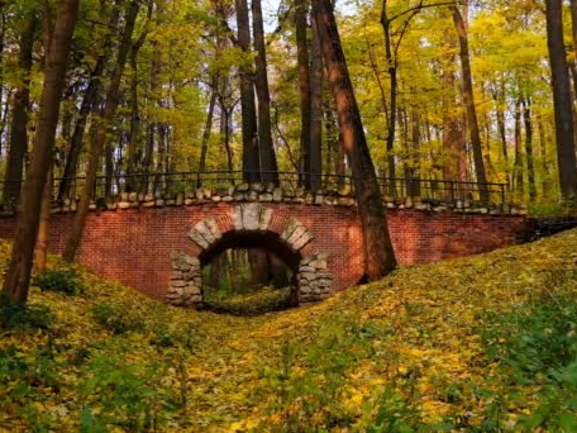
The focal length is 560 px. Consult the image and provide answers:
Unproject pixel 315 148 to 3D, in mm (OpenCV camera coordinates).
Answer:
(838, -2107, 17509)

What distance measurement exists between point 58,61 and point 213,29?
15.0 m

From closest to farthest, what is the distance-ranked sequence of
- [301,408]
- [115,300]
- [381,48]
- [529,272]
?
1. [301,408]
2. [529,272]
3. [115,300]
4. [381,48]

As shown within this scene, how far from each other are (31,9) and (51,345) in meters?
9.31

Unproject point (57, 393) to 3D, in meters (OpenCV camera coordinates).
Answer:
(-1.92, 1.47, 4.57)

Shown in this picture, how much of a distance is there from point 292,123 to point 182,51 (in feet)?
32.0

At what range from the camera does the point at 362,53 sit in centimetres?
1961

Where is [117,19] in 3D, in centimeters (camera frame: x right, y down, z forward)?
(-447, -513, 1437)

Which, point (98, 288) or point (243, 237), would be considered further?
point (243, 237)

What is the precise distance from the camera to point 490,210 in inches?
602

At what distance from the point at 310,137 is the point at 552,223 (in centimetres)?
735

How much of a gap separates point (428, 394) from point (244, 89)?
14.9 meters

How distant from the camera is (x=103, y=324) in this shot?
8036mm

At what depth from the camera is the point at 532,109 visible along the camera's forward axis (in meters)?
24.8

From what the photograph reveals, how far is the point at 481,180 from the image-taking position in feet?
59.7

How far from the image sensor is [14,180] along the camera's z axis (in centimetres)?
1491

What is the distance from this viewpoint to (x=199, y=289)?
1436 centimetres

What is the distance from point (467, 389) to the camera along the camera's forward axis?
4.56 meters

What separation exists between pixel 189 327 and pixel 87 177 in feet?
14.2

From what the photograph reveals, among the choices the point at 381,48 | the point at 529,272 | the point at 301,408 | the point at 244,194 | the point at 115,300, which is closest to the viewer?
the point at 301,408

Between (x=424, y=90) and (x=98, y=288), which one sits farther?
(x=424, y=90)

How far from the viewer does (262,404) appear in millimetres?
4960

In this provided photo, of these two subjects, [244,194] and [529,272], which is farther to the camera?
[244,194]
